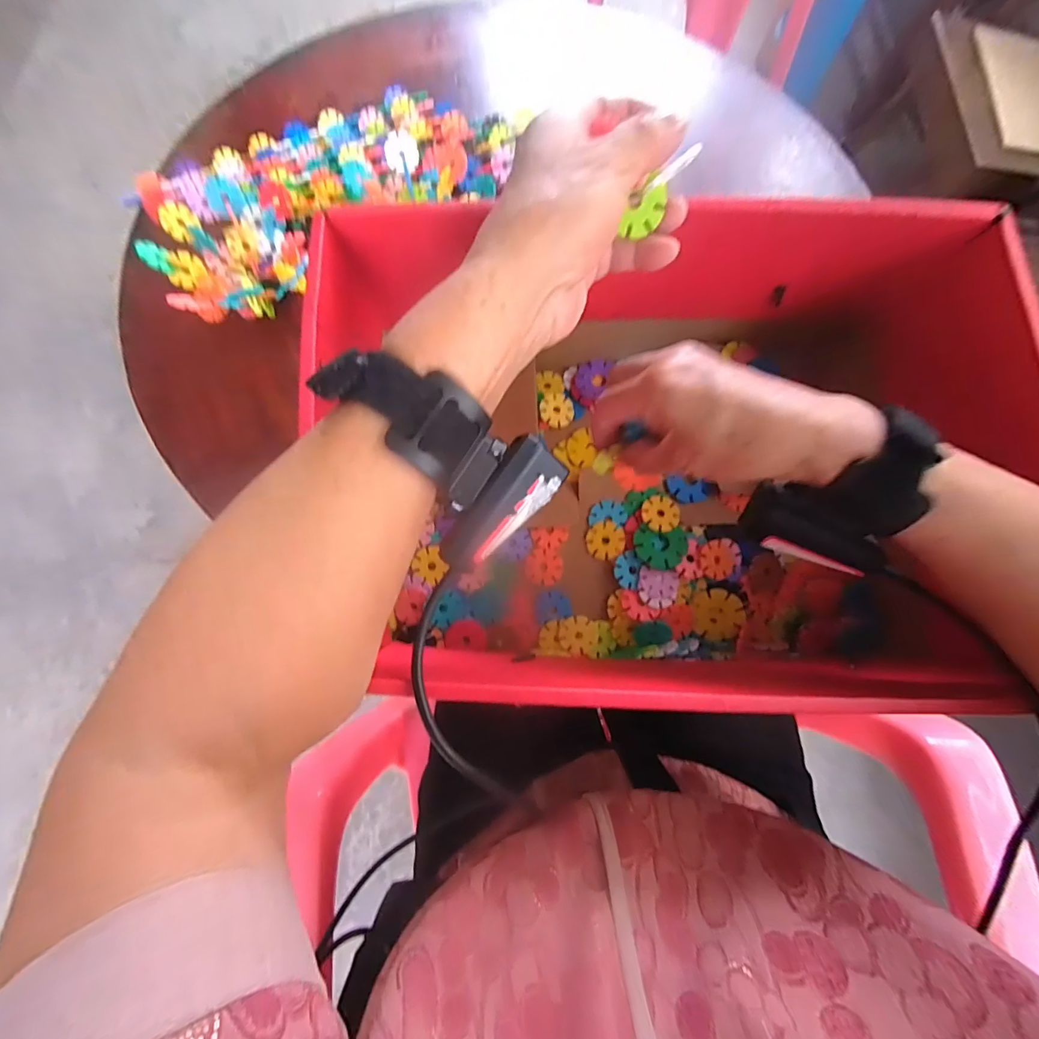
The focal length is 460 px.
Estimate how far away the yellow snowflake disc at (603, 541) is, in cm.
38.2
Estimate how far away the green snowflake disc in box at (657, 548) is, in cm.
37.4
